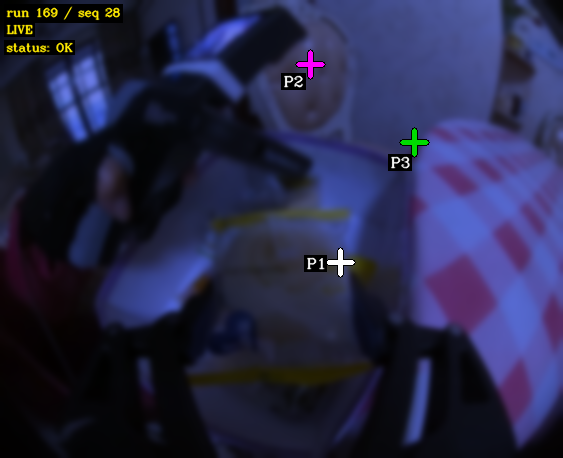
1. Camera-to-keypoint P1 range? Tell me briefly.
The range from the camera to keypoint P1 is 3.7 inches.
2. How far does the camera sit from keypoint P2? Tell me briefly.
The camera sees keypoint P2 at a depth of 22.0 inches.
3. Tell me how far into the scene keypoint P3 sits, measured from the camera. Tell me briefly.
Keypoint P3 has a depth from the camera of 37.0 inches.
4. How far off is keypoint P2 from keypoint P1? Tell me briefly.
distance from keypoint P1 to keypoint P2 is roughly 27.5 inches
